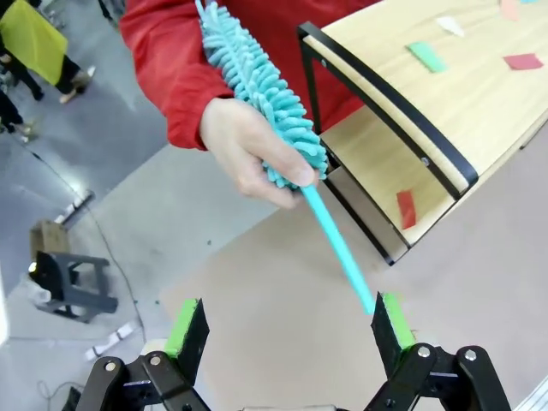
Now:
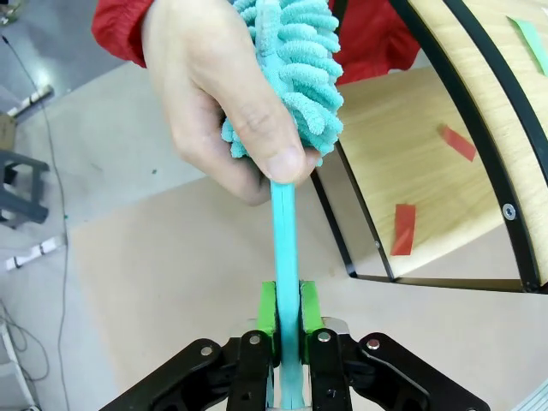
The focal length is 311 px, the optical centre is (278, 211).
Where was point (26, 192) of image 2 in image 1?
[92, 288]
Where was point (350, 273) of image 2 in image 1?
[389, 263]
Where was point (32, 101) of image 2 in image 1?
[75, 206]
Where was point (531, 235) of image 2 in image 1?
[440, 168]
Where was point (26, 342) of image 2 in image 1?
out of view
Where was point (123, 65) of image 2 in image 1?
[152, 156]
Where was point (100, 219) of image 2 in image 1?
[183, 277]
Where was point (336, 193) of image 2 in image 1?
[361, 206]
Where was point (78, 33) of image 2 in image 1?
[101, 137]
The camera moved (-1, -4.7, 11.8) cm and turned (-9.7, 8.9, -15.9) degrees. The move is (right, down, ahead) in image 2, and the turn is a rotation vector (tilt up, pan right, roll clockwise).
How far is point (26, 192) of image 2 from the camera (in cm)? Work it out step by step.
In image 1: (92, 288)
Lens distortion: too large to triangulate
Depth ≈ 128.4 cm
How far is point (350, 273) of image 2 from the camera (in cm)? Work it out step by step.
In image 1: (389, 263)
Lens distortion: too large to triangulate
Depth ≈ 42.2 cm
